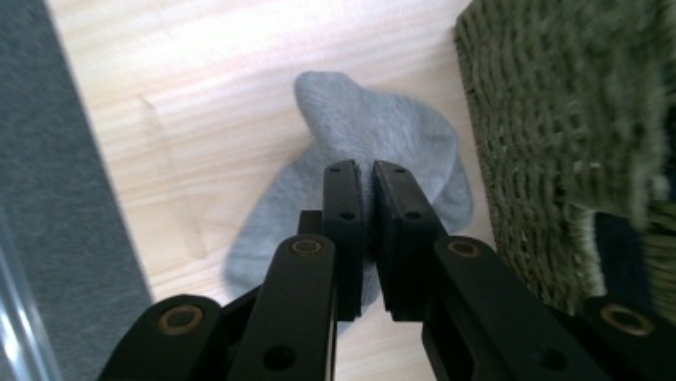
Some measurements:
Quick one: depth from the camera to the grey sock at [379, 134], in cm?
approximately 17.1 centimetres
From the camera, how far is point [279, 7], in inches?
approximately 7.4 inches
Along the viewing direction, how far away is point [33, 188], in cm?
approximately 83.5 centimetres
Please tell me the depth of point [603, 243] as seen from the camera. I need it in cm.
approximately 15.8 centimetres
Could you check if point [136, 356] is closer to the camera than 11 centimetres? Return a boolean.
true
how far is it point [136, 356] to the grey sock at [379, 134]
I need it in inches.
approximately 5.4 inches
